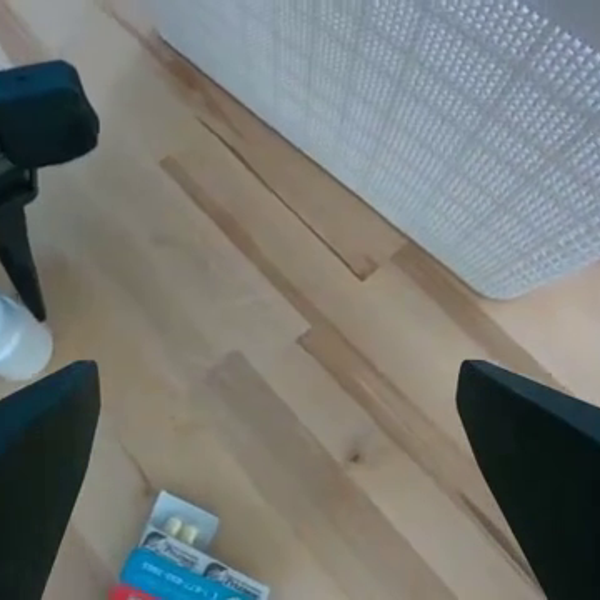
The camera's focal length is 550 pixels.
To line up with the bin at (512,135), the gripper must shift right.
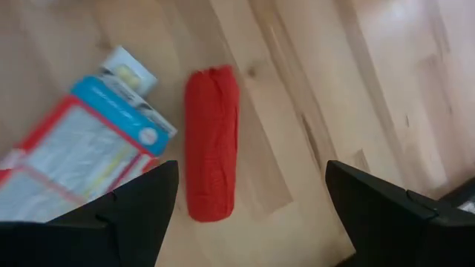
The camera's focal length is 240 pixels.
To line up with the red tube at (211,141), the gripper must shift left.
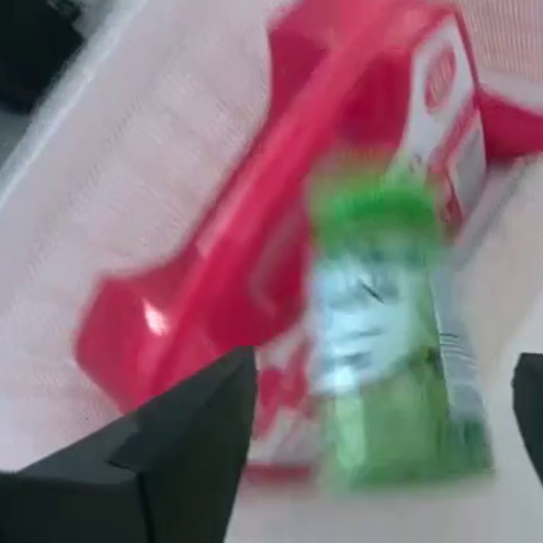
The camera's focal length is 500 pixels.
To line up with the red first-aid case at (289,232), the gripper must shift left.
